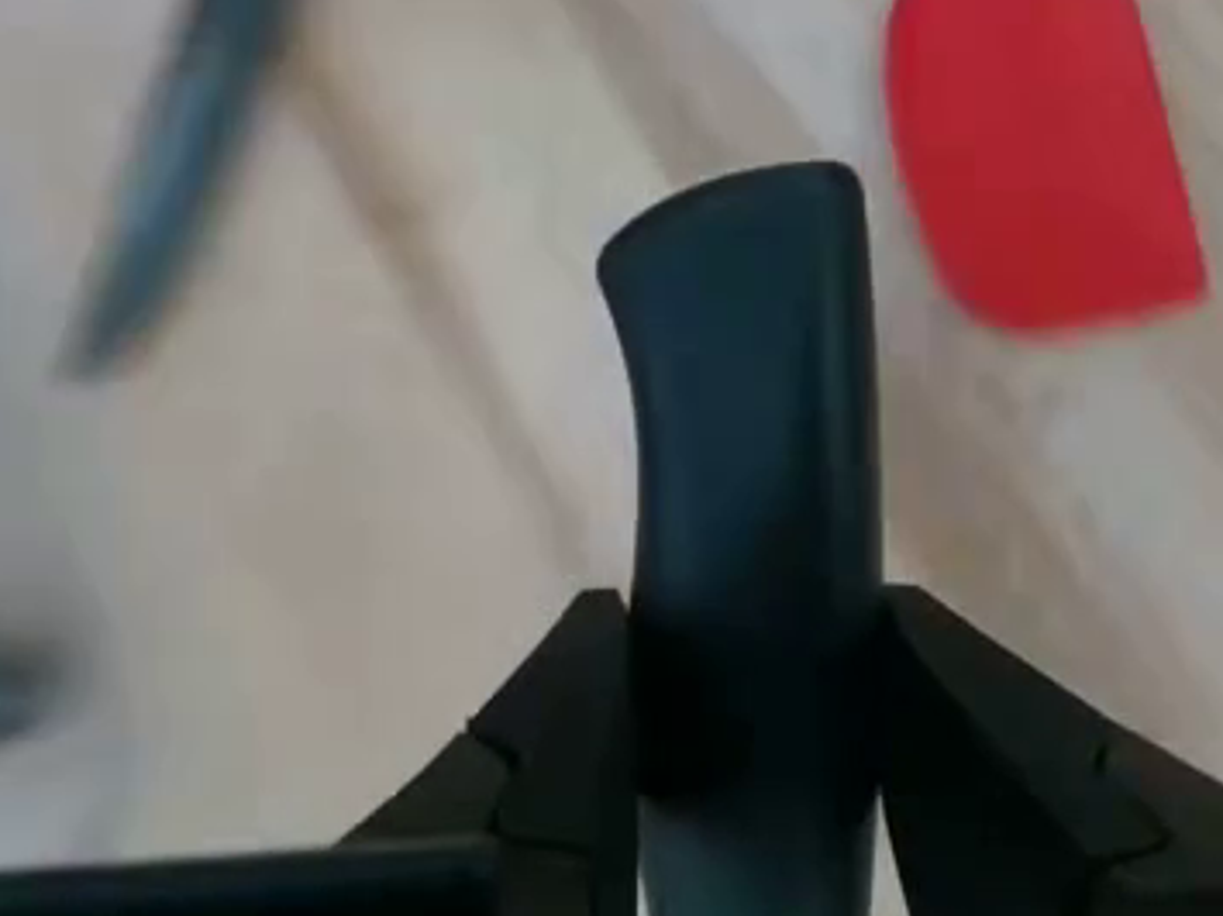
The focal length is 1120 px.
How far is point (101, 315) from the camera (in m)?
0.19
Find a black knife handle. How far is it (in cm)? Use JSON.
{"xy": [742, 459], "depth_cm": 9.1}
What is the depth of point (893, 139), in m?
0.16
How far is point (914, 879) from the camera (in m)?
0.09
